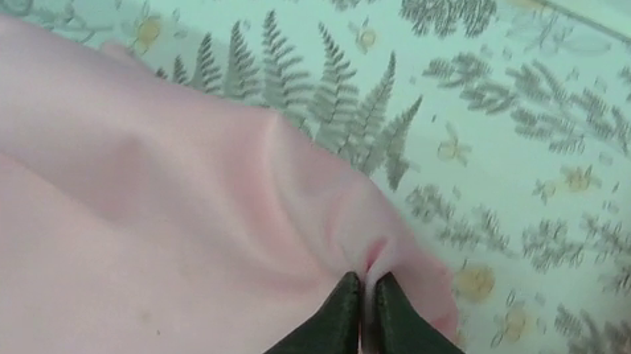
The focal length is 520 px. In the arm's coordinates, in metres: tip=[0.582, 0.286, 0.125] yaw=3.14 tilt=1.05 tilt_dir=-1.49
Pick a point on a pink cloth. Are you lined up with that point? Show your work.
Pink cloth: pixel (143, 221)
Spot straight below the gripper: (399, 294)
Error right in the image ≈ -0.088 m
Error up in the image ≈ 0.024 m
Image right, in the arm's axes = (cos(yaw), sin(yaw)) = (cos(3.14), sin(3.14)) = (-1.000, 0.002)
Image up, in the arm's axes = (-sin(yaw), cos(yaw)) = (-0.002, -1.000)
Move = error right × image right + error up × image up = -0.088 × (-1.000, 0.002) + 0.024 × (-0.002, -1.000) = (0.088, -0.024) m
Goal = tip + move = (0.582, 0.286) + (0.088, -0.024) = (0.670, 0.262) m
Length of the move = √(0.088² + (-0.024)²) = 0.091 m
Lined up (within 0.02 m)? 0.091 ≥ 0.02, so no
